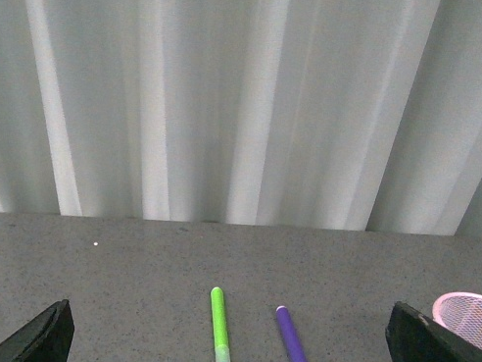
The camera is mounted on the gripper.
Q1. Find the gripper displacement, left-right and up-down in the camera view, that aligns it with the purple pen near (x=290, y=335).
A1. right: 105 mm and down: 252 mm

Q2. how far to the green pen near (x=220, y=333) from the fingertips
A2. roughly 356 mm

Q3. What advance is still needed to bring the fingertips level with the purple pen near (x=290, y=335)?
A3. roughly 252 mm

